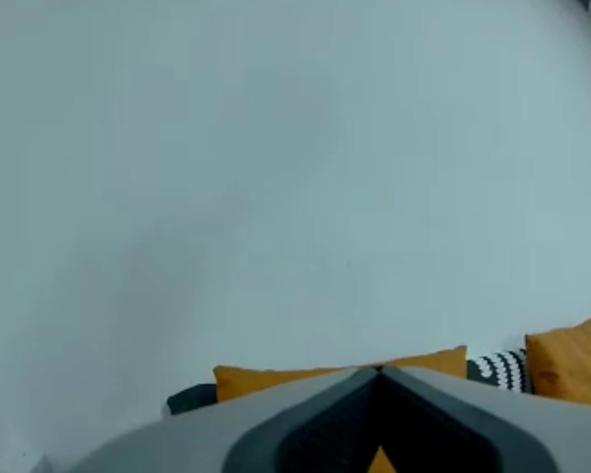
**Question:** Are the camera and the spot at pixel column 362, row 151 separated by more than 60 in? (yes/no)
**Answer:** No

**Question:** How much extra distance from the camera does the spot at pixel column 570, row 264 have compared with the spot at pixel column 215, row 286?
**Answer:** ~7.7 in

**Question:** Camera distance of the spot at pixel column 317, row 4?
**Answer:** ~22.8 in

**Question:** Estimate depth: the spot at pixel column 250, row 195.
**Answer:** ~22.4 in

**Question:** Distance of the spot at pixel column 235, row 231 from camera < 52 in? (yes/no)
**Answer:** Yes

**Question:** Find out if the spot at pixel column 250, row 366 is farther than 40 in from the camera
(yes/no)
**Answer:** No

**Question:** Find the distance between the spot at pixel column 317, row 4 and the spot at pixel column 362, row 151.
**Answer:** ~16.1 in

